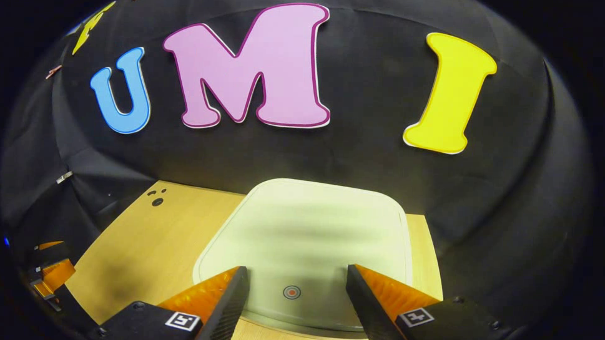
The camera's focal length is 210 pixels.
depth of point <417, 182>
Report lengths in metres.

0.436

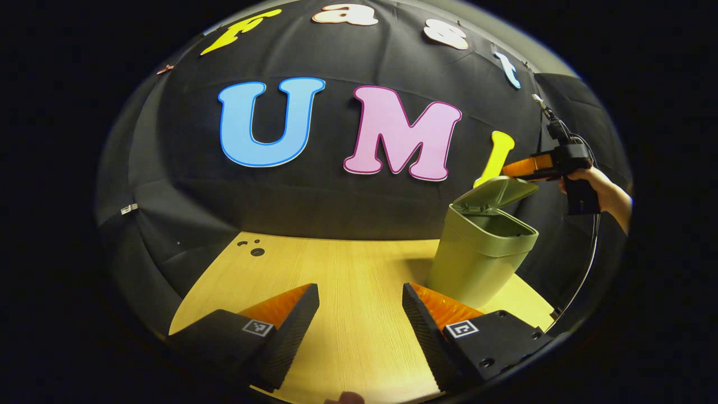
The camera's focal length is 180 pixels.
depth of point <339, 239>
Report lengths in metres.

0.671

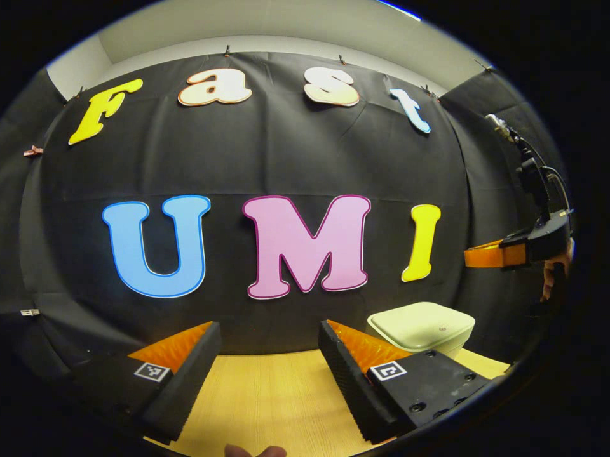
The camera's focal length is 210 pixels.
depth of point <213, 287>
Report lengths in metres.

0.465

